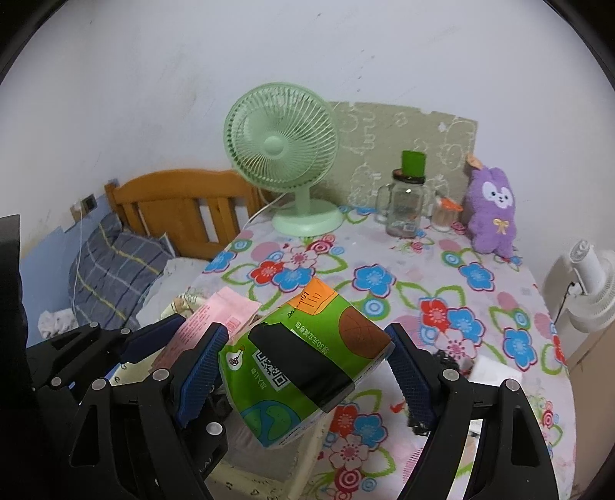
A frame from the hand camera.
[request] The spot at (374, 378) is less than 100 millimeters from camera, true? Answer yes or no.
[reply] No
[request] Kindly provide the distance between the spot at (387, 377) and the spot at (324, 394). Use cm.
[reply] 21.2 centimeters
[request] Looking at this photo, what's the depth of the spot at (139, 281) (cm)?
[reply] 70.7 centimeters
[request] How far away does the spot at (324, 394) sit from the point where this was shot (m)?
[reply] 0.083 meters
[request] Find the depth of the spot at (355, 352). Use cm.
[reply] 9.2 centimeters
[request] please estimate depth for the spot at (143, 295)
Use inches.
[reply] 27.5 inches
